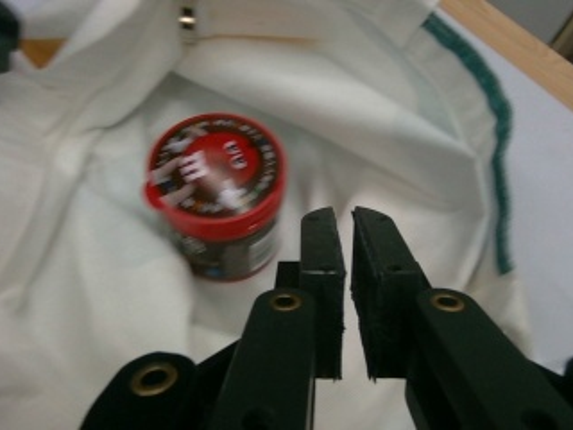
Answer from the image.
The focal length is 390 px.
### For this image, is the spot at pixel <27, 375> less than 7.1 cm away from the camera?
No

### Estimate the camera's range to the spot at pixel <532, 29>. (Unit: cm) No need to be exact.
122 cm

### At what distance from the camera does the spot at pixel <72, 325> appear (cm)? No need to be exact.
19 cm

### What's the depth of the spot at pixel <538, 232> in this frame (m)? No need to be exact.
0.26 m

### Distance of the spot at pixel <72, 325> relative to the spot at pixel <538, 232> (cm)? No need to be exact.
29 cm

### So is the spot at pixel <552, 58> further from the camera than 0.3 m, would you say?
Yes

